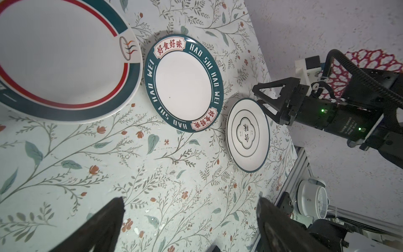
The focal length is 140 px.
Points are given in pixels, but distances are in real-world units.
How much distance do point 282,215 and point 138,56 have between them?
9.89 inches

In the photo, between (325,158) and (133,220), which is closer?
(133,220)

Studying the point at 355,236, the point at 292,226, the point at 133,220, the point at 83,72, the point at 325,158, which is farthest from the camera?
the point at 325,158

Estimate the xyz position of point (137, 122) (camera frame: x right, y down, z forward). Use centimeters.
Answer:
(-8.8, -0.5, 23.7)

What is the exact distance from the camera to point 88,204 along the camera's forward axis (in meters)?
0.194

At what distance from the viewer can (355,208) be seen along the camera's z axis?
21.63 inches

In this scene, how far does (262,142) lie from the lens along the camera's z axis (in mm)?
421

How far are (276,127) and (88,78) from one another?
52.2cm

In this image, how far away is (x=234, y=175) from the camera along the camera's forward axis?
34.9 centimetres

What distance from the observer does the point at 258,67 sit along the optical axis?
1.454 feet

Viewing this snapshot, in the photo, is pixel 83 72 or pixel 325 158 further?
pixel 325 158

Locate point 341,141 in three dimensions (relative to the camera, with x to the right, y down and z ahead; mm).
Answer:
(520, 52, 479)

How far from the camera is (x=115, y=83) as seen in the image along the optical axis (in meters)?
0.217

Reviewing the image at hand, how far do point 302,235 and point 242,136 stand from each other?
32.6 cm

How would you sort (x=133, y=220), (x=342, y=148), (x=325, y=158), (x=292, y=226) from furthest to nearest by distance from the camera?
1. (x=325, y=158)
2. (x=342, y=148)
3. (x=133, y=220)
4. (x=292, y=226)

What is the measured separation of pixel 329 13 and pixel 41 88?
0.630 m

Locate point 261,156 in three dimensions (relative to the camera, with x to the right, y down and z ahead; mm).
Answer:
(212, 89, 412)

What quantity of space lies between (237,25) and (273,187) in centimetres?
46.9

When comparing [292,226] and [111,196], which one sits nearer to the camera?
[292,226]

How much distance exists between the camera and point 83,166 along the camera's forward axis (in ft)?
0.638

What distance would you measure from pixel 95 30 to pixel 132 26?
2.45 inches

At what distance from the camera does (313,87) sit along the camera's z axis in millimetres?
315

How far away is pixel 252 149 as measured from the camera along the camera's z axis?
1.293 ft
